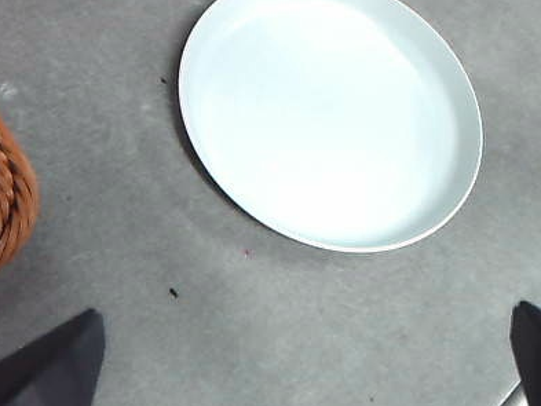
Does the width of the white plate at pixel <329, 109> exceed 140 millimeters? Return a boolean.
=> True
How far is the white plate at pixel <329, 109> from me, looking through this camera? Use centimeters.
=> Around 37.9 centimeters.
